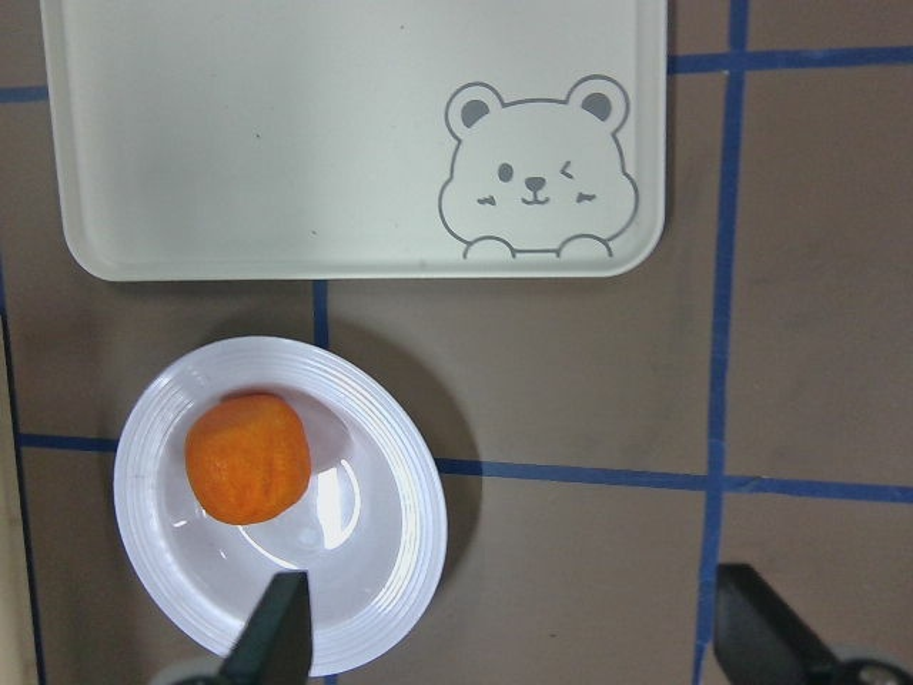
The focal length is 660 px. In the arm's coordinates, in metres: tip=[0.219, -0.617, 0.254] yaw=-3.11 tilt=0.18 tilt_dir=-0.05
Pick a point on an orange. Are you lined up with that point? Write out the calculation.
Orange: pixel (246, 448)
Going straight down, the gripper lands at: (553, 405)
Gap right in the image ≈ -0.172 m
Gap up in the image ≈ -0.017 m
Image right, in the arm's axes = (cos(yaw), sin(yaw)) = (cos(-3.11), sin(-3.11)) = (-1.000, -0.032)
Image up, in the arm's axes = (-sin(yaw), cos(yaw)) = (0.032, -1.000)
Move = gap right * image right + gap up * image up = -0.172 * (-1.000, -0.032) + (-0.017) * (0.032, -1.000) = (0.171, 0.023) m
Goal = tip + move = (0.219, -0.617) + (0.171, 0.023) = (0.390, -0.594) m
Length of the move = sqrt(0.171^2 + 0.023^2) = 0.173 m
Lined up (within 0.02 m)? 0.173 >= 0.02, so no
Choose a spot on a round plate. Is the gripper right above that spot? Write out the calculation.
Round plate: pixel (365, 531)
Going straight down, the gripper lands at: (553, 405)
Gap right in the image ≈ -0.123 m
Gap up in the image ≈ -0.085 m
Image right, in the arm's axes = (cos(yaw), sin(yaw)) = (cos(-3.11), sin(-3.11)) = (-1.000, -0.032)
Image up, in the arm's axes = (-sin(yaw), cos(yaw)) = (0.032, -1.000)
Move = gap right * image right + gap up * image up = -0.123 * (-1.000, -0.032) + (-0.085) * (0.032, -1.000) = (0.120, 0.089) m
Goal = tip + move = (0.219, -0.617) + (0.120, 0.089) = (0.339, -0.528) m
Length of the move = sqrt(0.120^2 + 0.089^2) = 0.149 m
Lined up (within 0.02 m)? 0.149 >= 0.02, so no
